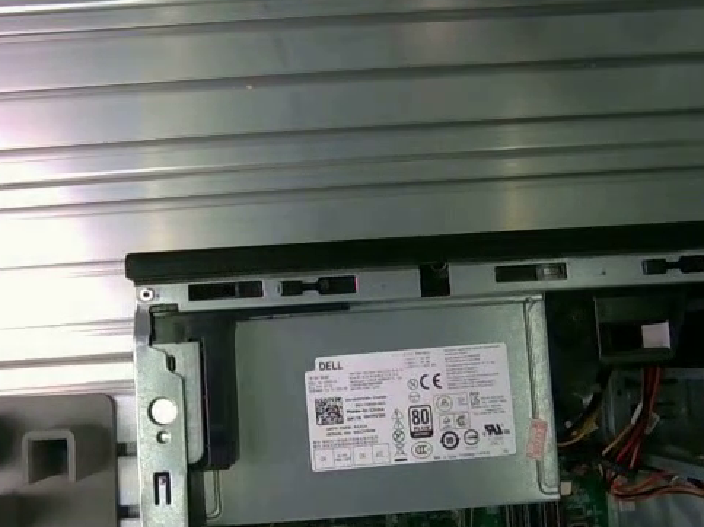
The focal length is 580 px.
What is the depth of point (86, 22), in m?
0.387
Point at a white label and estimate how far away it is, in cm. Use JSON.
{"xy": [416, 405], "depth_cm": 21.7}
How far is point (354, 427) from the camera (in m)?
0.216
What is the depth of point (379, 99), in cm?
38.8
